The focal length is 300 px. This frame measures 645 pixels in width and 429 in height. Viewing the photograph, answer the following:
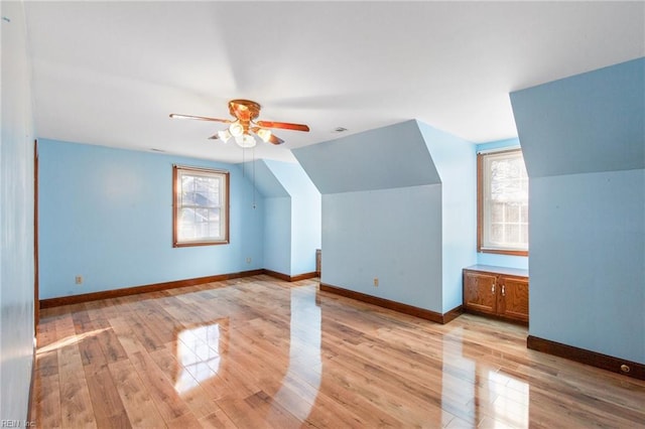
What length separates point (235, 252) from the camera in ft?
20.6

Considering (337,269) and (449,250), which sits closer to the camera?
(449,250)

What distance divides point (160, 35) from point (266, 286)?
177 inches

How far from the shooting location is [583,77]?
2238 millimetres

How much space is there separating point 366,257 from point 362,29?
134 inches

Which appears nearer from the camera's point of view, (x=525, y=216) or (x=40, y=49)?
(x=40, y=49)

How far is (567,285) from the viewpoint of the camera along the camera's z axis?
286 centimetres

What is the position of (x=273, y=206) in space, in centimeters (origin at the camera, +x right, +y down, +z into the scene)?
(-104, -16, 647)

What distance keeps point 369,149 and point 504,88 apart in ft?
5.68

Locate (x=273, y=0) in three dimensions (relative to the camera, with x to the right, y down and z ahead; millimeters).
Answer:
(-240, -1049, 1487)

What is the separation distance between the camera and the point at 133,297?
480 centimetres

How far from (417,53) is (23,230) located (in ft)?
8.51

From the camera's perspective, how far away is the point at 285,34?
1778 mm

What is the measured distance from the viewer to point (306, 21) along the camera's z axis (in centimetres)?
166

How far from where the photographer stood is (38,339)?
3.18 meters

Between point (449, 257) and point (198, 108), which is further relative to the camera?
point (449, 257)

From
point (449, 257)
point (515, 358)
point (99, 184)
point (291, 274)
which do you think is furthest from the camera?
point (291, 274)

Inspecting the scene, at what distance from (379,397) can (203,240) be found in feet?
15.1

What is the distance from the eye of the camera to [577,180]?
282 centimetres

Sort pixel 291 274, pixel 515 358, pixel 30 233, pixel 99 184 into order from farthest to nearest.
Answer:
pixel 291 274 > pixel 99 184 > pixel 515 358 > pixel 30 233

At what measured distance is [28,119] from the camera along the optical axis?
221cm

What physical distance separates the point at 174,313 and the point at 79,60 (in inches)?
122

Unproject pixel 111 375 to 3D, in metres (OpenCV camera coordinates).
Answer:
(-1.73, 1.32, 2.49)
